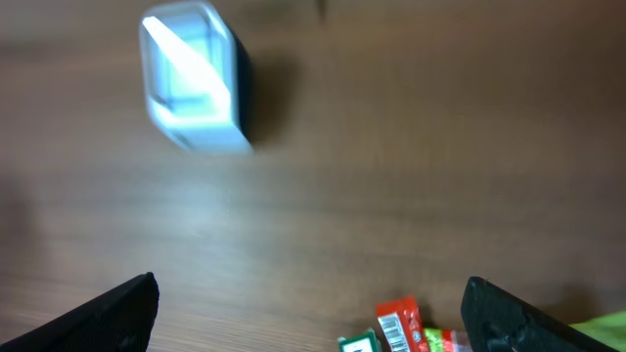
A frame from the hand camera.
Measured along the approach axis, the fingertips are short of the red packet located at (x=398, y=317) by 12.0 cm.
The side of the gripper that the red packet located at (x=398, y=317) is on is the right.
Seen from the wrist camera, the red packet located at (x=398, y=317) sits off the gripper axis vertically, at 14.8 cm down.
